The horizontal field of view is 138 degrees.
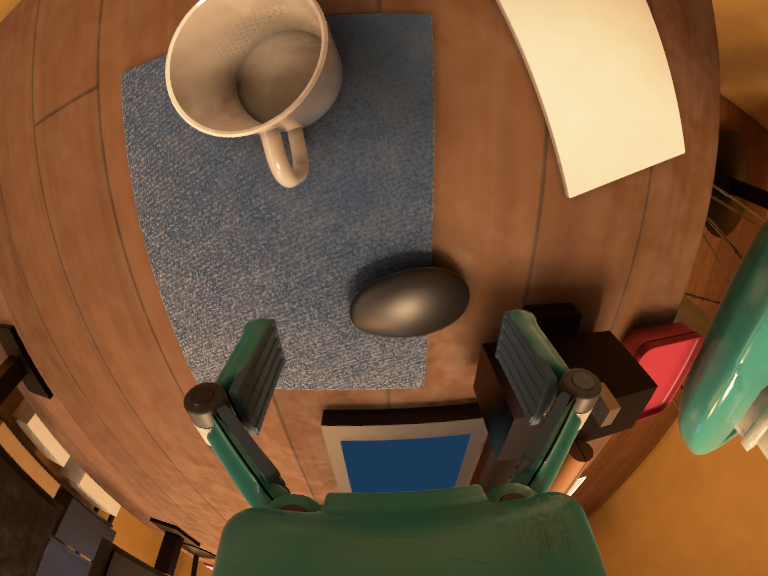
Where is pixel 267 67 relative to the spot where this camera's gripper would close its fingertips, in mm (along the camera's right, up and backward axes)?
(-90, 187, -53)

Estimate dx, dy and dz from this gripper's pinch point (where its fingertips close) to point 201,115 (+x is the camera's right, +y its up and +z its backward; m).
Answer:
(-0.105, 0.118, -0.004)

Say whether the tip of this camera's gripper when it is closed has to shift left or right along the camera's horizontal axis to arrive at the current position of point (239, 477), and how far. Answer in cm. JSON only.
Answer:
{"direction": "left", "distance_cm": 4.2}

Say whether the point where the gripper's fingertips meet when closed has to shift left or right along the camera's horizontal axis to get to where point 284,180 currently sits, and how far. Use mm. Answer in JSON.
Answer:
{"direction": "left", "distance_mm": 57}

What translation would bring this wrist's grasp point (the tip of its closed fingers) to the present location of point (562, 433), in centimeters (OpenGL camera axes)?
(4.9, -2.1, 5.9)

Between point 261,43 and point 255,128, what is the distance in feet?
0.391

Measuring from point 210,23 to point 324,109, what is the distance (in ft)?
0.328

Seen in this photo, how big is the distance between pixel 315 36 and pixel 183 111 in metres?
0.120

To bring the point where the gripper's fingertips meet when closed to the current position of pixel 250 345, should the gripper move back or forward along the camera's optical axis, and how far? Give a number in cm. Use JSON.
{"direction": "back", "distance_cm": 2.5}

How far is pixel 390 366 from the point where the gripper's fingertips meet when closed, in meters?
0.201

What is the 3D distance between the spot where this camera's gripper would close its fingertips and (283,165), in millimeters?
105

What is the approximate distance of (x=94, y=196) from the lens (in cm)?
23.0

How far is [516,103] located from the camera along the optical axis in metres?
0.214

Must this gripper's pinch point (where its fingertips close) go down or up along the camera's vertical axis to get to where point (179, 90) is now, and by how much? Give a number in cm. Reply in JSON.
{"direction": "up", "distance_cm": 12.9}

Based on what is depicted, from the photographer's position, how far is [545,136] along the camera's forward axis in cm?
22.6

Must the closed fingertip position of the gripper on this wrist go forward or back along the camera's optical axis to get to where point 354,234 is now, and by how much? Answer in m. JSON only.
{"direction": "forward", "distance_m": 0.125}

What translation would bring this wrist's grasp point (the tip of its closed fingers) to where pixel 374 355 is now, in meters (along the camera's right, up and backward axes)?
(-0.013, -0.047, -0.184)

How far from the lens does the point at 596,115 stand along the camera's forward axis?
0.679ft

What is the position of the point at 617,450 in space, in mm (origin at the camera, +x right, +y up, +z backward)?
(1912, -1330, -1875)

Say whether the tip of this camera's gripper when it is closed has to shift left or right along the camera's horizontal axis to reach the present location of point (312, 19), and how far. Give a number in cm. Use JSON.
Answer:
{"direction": "left", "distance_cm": 4.6}
